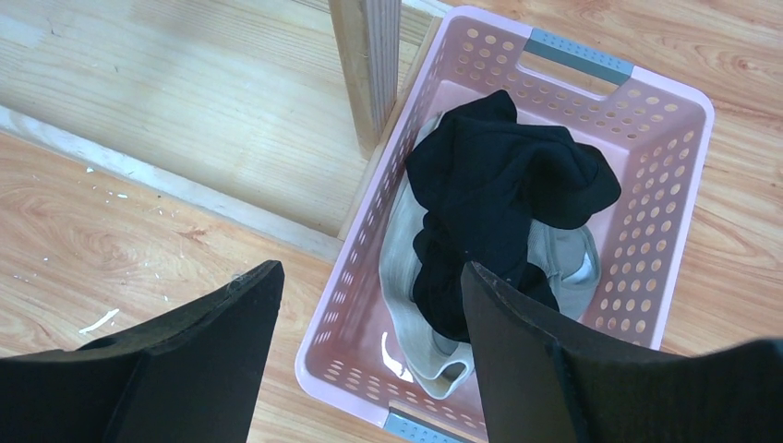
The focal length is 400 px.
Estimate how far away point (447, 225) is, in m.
0.23
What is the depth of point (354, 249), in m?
0.27
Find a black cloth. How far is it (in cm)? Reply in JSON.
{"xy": [501, 173], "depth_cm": 22.0}
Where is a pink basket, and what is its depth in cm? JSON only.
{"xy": [645, 124], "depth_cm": 32.5}
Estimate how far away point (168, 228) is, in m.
0.34
